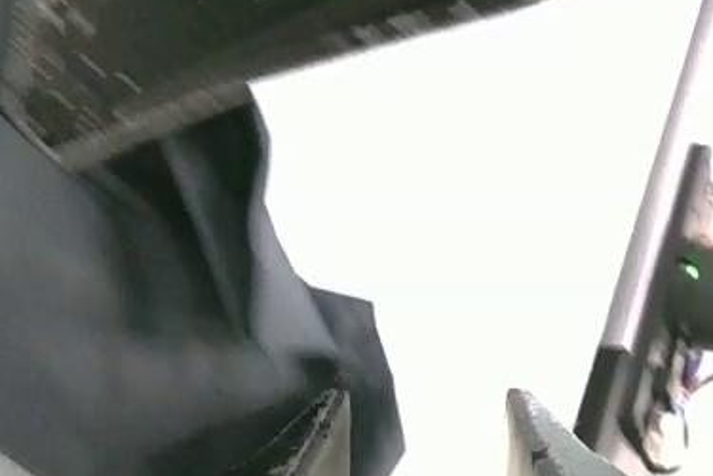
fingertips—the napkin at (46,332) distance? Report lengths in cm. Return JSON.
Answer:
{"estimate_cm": 7}
